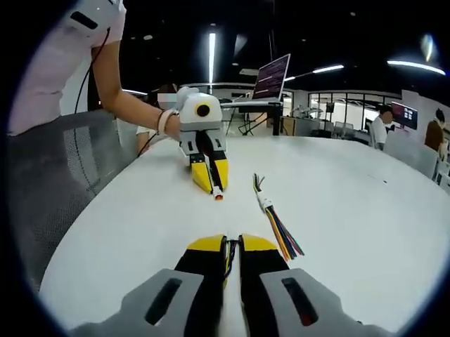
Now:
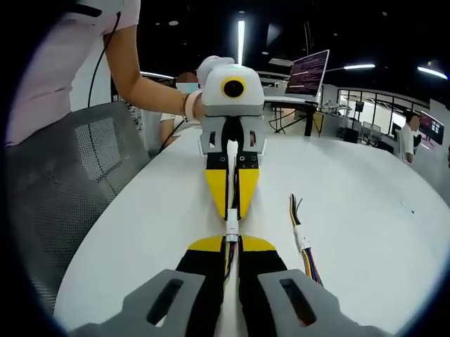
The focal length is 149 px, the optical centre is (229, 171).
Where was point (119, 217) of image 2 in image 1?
[102, 208]
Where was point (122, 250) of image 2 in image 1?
[105, 232]
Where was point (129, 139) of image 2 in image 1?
[109, 145]
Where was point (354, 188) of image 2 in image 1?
[320, 170]
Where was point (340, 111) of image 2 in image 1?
[312, 114]
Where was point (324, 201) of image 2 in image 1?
[288, 180]
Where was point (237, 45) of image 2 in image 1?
[208, 58]
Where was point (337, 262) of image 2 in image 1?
[307, 225]
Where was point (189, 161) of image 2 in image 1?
[163, 162]
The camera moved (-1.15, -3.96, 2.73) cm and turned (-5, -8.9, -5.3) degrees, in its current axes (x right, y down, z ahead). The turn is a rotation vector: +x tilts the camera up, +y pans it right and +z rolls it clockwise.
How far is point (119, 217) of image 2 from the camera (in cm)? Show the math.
In image 1: (102, 208)
Lens distortion: too large to triangulate
Depth by eye ≈ 15.4 cm
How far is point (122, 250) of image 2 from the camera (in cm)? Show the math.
In image 1: (105, 232)
Lens distortion: too large to triangulate
Depth by eye ≈ 11.2 cm
